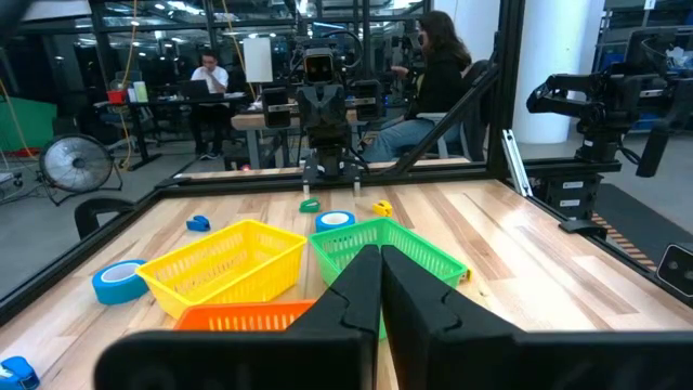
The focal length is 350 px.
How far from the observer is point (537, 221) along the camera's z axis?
0.558 metres

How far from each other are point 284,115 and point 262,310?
14.12 inches

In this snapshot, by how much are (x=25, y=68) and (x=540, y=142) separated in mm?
5579

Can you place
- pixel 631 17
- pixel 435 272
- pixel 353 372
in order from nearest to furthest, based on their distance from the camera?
1. pixel 353 372
2. pixel 435 272
3. pixel 631 17

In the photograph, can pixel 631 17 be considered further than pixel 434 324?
Yes

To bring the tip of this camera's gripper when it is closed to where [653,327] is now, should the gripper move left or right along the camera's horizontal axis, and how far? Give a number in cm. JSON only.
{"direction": "right", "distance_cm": 28.2}

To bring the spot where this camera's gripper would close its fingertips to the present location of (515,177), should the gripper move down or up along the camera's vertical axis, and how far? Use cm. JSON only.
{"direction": "up", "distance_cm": 6.1}

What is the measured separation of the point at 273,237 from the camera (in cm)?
45.1

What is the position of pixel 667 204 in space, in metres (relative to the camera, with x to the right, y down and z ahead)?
(2.261, 0.040, 2.461)

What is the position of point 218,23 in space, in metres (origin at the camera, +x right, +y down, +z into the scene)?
(-1.446, -1.938, 3.850)

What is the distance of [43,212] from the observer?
9.786 feet

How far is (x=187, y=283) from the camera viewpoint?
1.311 ft

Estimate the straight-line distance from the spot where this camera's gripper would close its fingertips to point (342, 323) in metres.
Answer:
0.051

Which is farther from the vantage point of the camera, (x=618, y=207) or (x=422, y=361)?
(x=618, y=207)

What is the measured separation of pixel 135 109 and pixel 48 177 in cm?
95.6

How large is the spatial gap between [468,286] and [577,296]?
0.378 feet

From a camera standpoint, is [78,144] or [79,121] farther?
[79,121]

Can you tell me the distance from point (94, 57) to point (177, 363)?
16.342 ft

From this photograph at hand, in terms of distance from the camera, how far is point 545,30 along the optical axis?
10.908ft

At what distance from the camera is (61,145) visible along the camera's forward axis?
306.3 centimetres

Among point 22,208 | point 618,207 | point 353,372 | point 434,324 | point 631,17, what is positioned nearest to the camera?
point 353,372

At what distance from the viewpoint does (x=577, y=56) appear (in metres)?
3.340

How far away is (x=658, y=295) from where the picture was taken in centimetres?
37.6

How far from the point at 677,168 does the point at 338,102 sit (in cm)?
402.8

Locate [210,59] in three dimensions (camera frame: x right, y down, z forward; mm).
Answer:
(-1349, -1360, 3401)

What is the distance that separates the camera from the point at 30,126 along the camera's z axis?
3.689 meters

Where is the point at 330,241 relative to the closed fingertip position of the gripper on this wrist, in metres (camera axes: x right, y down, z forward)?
(-0.032, 0.033, 0.320)
